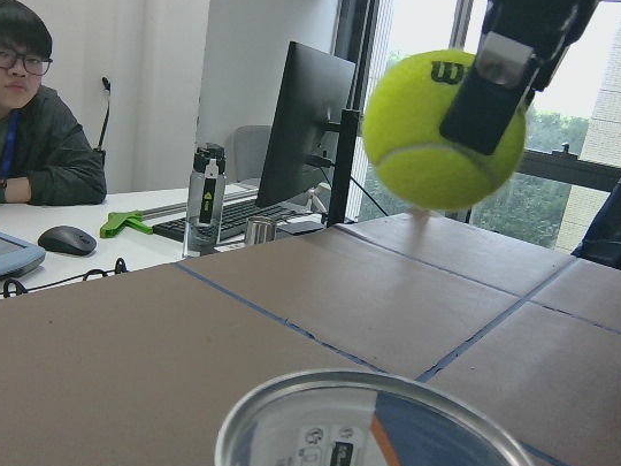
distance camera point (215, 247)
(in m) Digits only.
1.065
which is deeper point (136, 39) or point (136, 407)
point (136, 39)
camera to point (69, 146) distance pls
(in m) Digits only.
1.368
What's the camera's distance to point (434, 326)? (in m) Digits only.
0.711
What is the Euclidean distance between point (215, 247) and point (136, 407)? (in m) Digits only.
0.617
